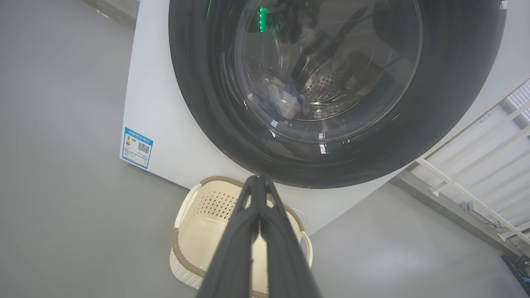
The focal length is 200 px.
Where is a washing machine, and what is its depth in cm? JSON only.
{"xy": [291, 113], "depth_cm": 43.7}
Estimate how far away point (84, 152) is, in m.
0.501
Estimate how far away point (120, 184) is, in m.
0.498
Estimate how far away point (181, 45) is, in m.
0.311
